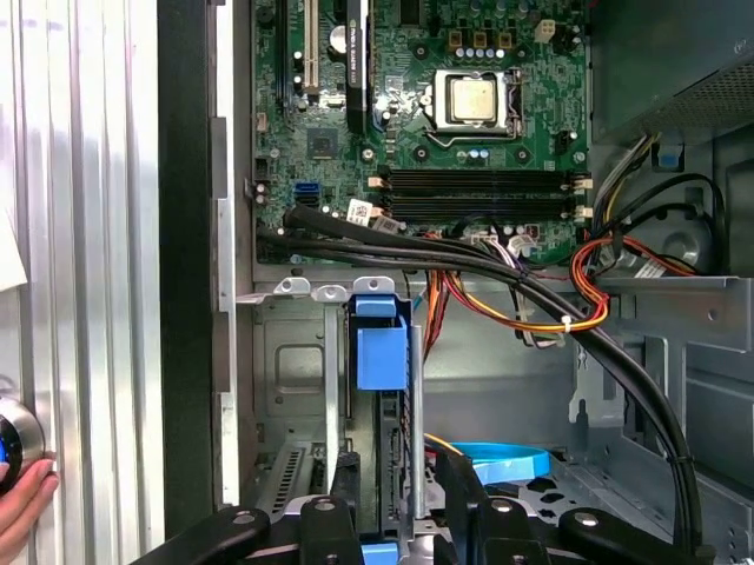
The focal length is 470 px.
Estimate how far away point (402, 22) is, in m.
0.34
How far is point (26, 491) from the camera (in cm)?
32.1
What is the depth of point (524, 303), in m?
0.29
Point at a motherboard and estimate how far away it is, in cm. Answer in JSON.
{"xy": [412, 117], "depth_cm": 33.8}
